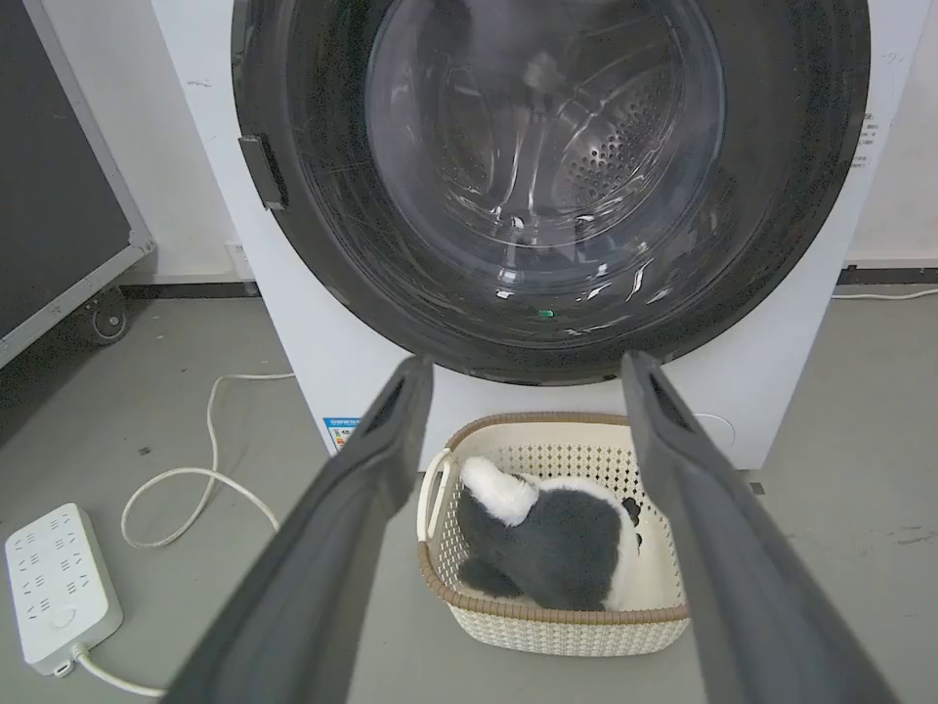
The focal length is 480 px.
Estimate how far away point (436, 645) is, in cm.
52.1
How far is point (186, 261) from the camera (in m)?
1.103
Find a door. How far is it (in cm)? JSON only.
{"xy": [543, 147], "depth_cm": 44.3}
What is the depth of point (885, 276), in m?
1.059
